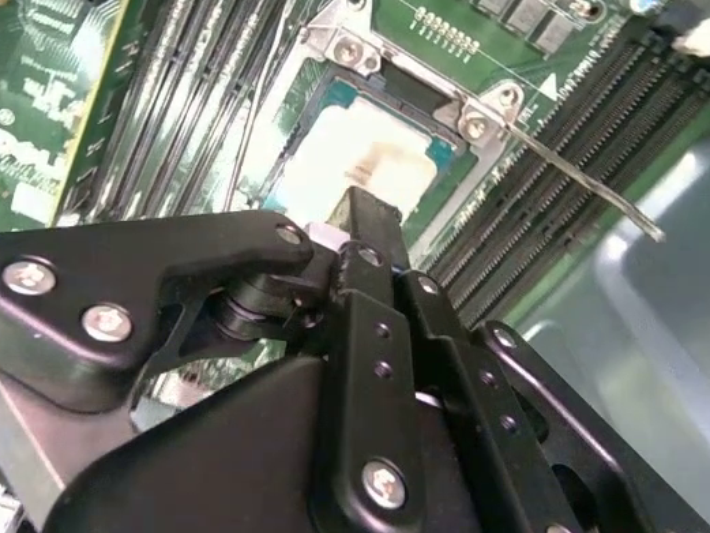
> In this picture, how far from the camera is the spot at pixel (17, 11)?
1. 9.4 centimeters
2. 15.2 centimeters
2.
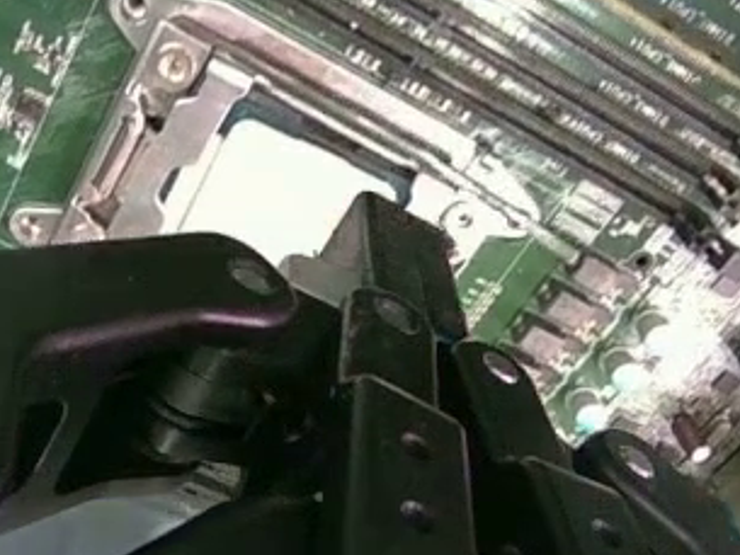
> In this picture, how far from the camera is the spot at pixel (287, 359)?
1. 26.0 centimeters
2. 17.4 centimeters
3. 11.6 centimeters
3.
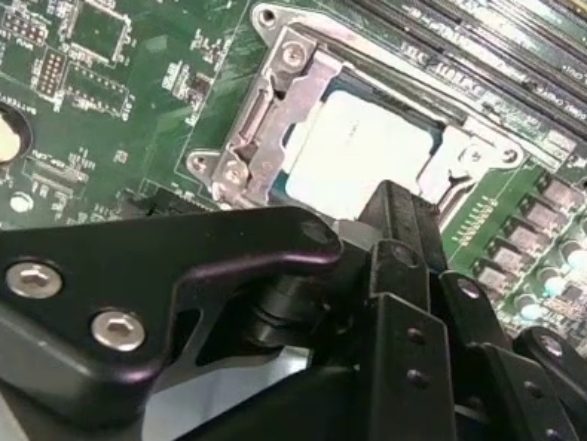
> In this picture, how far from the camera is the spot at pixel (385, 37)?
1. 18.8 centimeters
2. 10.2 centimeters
1.
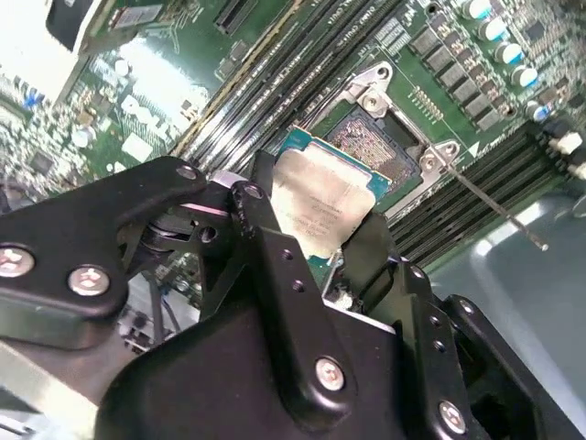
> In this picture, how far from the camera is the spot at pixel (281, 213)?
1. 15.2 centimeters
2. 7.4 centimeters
1.
